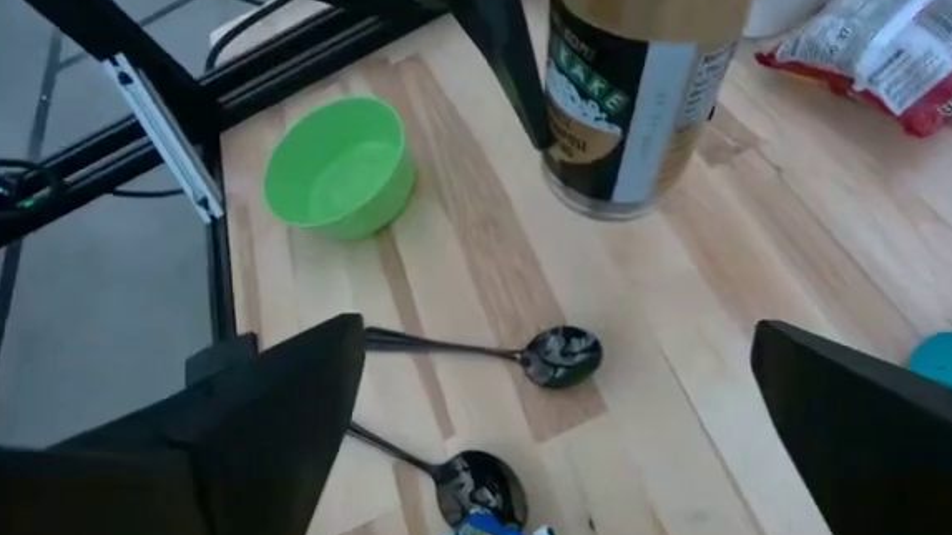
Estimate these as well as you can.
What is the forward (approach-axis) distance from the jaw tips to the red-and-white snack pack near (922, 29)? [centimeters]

24.8

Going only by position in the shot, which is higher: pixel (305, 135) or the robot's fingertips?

Pixel (305, 135).

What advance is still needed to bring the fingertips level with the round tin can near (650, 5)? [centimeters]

5.2

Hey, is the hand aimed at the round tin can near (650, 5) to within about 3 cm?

No.

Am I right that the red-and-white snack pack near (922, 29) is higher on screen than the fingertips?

Yes.

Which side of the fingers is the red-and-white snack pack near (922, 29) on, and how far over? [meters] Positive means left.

-0.232

